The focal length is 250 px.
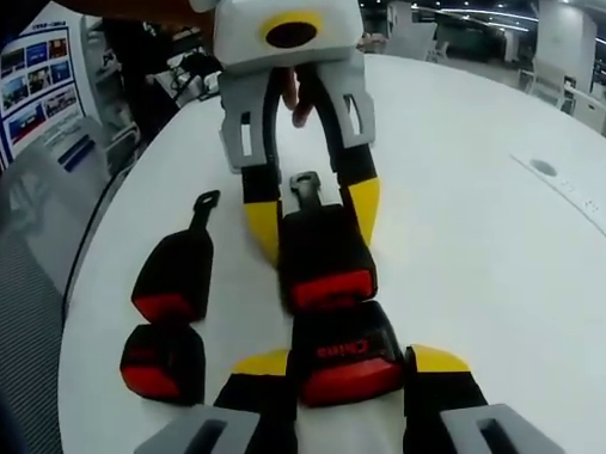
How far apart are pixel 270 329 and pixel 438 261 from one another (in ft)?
0.390

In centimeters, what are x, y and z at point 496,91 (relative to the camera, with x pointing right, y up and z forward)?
(55.6, 43.0, 51.3)

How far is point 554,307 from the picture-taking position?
9.9cm

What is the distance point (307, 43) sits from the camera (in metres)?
0.106

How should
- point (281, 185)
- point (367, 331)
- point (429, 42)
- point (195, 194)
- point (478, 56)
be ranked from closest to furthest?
point (367, 331) < point (281, 185) < point (195, 194) < point (429, 42) < point (478, 56)

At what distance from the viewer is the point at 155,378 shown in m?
0.101

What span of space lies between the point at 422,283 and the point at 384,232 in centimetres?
5.2

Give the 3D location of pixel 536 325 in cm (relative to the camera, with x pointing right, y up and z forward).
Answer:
(14.2, -6.0, 9.7)

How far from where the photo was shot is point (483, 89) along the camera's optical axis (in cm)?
52.5

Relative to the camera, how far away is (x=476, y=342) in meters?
0.106

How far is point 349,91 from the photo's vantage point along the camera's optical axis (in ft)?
0.468

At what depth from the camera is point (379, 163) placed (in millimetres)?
258

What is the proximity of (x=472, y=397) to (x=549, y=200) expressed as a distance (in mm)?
250

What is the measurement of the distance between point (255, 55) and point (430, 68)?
3.411 ft

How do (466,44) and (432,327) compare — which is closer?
(432,327)

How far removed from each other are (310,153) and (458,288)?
22.9cm

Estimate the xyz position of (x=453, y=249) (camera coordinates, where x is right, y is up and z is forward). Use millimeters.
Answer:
(107, -15, 158)

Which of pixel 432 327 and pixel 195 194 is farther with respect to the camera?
pixel 195 194

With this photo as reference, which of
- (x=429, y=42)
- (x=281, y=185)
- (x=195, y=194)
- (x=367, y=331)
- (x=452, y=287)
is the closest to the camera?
(x=367, y=331)

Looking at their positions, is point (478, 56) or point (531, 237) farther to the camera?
point (478, 56)

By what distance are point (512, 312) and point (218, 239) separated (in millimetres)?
233

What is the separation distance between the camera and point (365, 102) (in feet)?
0.479

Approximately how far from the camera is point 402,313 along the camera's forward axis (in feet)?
0.436
